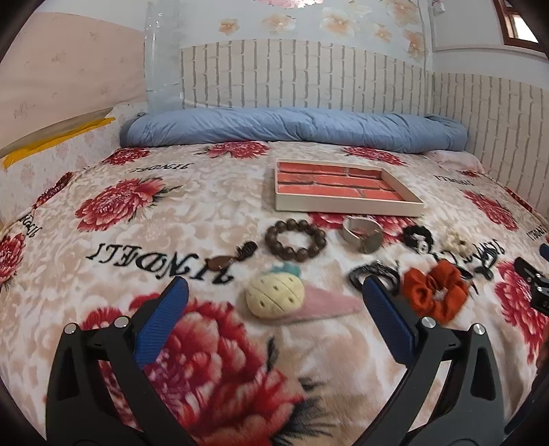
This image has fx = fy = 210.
Input: Estimate how far from the lens the tray near 347,206 is. Give it in cm. Format: JSON
Output: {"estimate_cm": 38.7}
Input: Depth reading at the point at 239,262 (cm)? Format: JSON
Output: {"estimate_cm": 28.2}
Input: Can you estimate how far the point at 175,164 is from the tray near 347,206 (cm)? Format: JSON
Output: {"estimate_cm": 56.2}
Input: Is the point at 218,275 more in the foreground than the point at 324,102? Format: JSON
Output: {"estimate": true}
